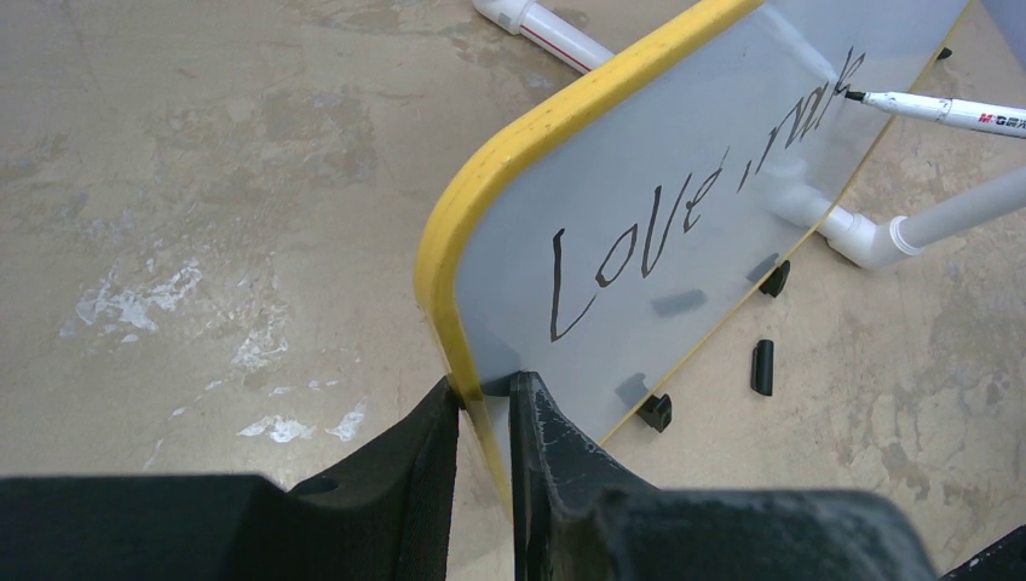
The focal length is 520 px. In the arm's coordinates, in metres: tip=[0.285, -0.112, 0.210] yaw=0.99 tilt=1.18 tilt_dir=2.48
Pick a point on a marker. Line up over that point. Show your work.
Marker: pixel (985, 118)
Where the gripper would land: (493, 380)
Gap right in the image ≈ 0.189 m
Gap up in the image ≈ 0.106 m
Image right, in the arm's axes = (cos(yaw), sin(yaw)) = (cos(0.99), sin(0.99)) = (0.549, 0.836)
Image up, in the arm's axes = (-sin(yaw), cos(yaw)) = (-0.836, 0.549)
Move = gap right · image right + gap up · image up = 0.189 · (0.549, 0.836) + 0.106 · (-0.836, 0.549) = (0.015, 0.216) m
New position = tip + move = (0.285, -0.112) + (0.015, 0.216) = (0.300, 0.104) m
Length of the move = √(0.015² + 0.216²) = 0.217 m
Lined up before moving (within 0.02 m)? 0.217 ≥ 0.02, so no
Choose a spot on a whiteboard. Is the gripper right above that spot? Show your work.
Whiteboard: pixel (621, 214)
Where the gripper would land: (493, 380)
Gap right in the image ≈ 0.024 m
Gap up in the image ≈ 0.033 m
Image right, in the arm's axes = (cos(yaw), sin(yaw)) = (cos(0.99), sin(0.99)) = (0.549, 0.836)
Image up, in the arm's axes = (-sin(yaw), cos(yaw)) = (-0.836, 0.549)
Move = gap right · image right + gap up · image up = 0.024 · (0.549, 0.836) + 0.033 · (-0.836, 0.549) = (-0.014, 0.038) m
New position = tip + move = (0.285, -0.112) + (-0.014, 0.038) = (0.271, -0.074) m
Length of the move = √((-0.014)² + 0.038²) = 0.040 m
Lined up (within 0.02 m)? 0.040 ≥ 0.02, so no
